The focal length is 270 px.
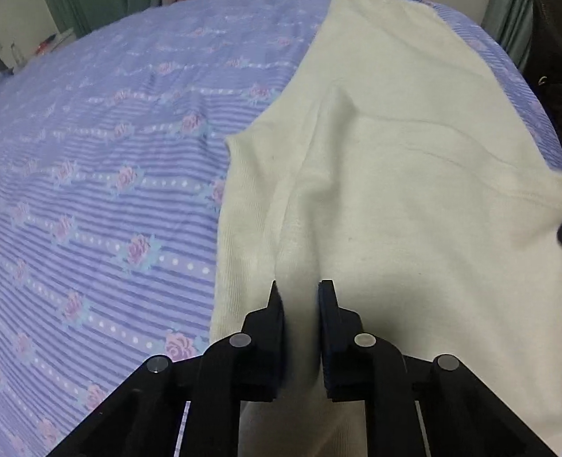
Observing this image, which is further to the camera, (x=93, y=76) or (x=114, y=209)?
(x=93, y=76)

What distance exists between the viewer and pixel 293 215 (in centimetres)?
13.2

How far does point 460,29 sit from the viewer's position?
304 mm

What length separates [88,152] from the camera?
0.21 m

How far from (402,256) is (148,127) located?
0.751 feet

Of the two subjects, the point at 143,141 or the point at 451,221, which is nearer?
the point at 451,221

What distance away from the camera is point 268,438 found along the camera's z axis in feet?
0.31

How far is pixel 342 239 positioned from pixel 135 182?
0.518 ft

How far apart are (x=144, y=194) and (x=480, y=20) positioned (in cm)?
164.5

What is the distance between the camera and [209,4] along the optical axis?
15.10 inches

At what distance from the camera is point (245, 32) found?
0.950ft

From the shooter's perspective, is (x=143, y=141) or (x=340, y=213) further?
(x=143, y=141)

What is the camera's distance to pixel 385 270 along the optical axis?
134mm

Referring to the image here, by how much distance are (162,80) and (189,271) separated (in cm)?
22.6

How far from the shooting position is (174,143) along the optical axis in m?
0.20

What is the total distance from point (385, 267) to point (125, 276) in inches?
6.21

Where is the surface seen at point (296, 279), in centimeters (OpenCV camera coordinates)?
(0.6, 2.1, 11.3)

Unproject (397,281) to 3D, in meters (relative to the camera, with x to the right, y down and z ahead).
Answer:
(0.060, 0.028, 0.132)

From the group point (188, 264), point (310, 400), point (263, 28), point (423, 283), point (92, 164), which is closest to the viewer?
point (310, 400)

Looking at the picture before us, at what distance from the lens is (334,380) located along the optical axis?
0.07 m

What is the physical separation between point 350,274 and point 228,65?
24.6 centimetres

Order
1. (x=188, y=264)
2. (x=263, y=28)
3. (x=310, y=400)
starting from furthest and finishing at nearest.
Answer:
1. (x=263, y=28)
2. (x=188, y=264)
3. (x=310, y=400)

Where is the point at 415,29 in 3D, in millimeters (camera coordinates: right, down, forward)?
(162, -248, 241)
